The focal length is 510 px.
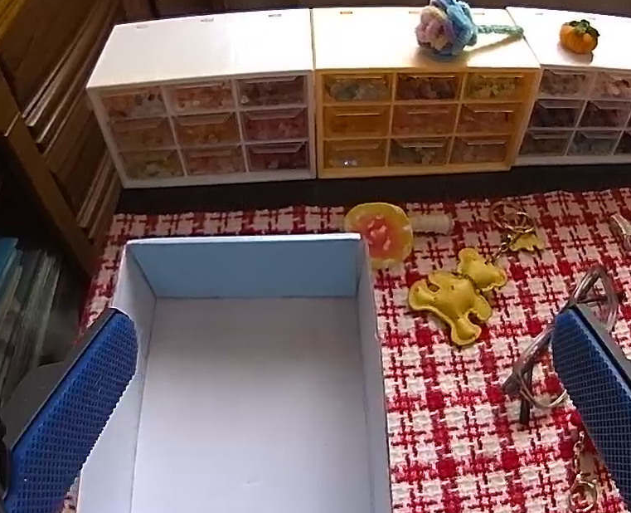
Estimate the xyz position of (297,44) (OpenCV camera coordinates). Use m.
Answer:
(-0.015, -0.164, 0.372)

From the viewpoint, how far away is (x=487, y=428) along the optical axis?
1.021 feet

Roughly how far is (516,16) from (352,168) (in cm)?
20.6

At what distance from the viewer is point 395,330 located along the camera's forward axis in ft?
1.174

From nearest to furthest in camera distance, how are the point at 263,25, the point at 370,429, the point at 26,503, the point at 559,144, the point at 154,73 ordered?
the point at 26,503, the point at 370,429, the point at 154,73, the point at 263,25, the point at 559,144

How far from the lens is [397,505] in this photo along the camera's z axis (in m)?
0.287

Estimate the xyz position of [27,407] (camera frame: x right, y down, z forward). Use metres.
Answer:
(-0.051, 0.029, 0.078)

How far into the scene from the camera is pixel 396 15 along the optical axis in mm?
393

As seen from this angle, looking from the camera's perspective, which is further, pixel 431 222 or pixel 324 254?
pixel 431 222

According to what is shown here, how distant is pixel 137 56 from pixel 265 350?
24.9 centimetres

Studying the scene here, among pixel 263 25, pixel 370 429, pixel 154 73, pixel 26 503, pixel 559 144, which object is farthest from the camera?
pixel 559 144

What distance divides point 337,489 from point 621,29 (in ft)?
1.507

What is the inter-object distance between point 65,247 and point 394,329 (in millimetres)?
444

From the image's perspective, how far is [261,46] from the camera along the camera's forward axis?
1.217 ft

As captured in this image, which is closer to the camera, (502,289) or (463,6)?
(463,6)

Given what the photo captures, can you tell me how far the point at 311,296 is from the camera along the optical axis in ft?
1.215

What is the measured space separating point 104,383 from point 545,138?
17.04 inches

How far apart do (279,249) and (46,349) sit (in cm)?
39.6

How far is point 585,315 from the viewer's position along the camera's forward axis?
0.098 meters

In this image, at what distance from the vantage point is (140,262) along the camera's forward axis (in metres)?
0.339

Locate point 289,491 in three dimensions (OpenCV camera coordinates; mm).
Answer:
(-17, 147, 294)

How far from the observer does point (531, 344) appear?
338 millimetres

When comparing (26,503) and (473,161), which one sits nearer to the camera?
(26,503)
